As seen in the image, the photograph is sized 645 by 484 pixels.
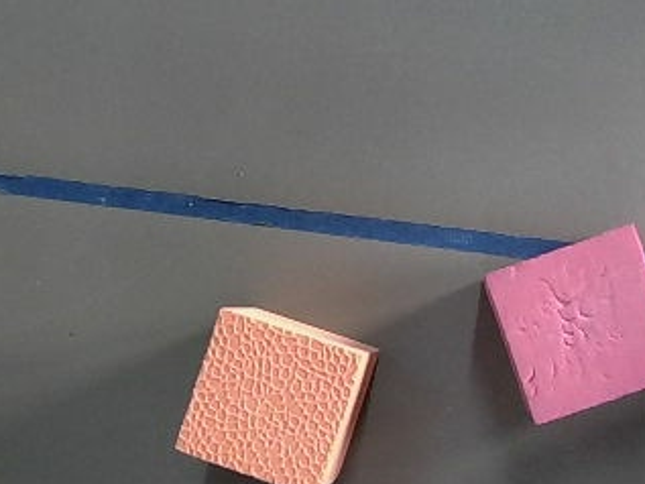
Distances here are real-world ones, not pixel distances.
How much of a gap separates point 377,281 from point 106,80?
0.157m

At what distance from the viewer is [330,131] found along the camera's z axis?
0.431m

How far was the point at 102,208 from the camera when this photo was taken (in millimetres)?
445

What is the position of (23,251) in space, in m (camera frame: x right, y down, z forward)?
(-0.139, 0.005, 0.449)

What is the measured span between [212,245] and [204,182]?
0.029 meters

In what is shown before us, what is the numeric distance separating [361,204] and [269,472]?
130mm

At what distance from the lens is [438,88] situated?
42.4 centimetres

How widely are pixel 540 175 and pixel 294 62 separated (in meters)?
0.123

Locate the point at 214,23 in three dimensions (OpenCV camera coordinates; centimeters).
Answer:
(-4.9, -10.0, 44.3)

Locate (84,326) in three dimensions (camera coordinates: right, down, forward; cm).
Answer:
(-11.0, 3.9, 44.2)

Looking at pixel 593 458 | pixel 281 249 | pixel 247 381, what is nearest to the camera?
pixel 247 381

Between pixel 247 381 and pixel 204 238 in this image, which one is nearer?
pixel 247 381

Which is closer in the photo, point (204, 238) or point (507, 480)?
point (507, 480)

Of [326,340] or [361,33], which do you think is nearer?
[326,340]

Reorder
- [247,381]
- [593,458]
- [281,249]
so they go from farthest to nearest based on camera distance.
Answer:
1. [281,249]
2. [593,458]
3. [247,381]

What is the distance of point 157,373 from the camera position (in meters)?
0.435

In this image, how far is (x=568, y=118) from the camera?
16.31 inches

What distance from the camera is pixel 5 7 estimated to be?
46.0 cm

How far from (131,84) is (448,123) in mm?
148

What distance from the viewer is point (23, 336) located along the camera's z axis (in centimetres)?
44.6

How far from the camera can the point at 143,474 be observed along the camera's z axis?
43.3 centimetres

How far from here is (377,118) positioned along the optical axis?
42.8 centimetres

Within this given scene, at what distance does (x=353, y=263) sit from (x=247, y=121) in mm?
81
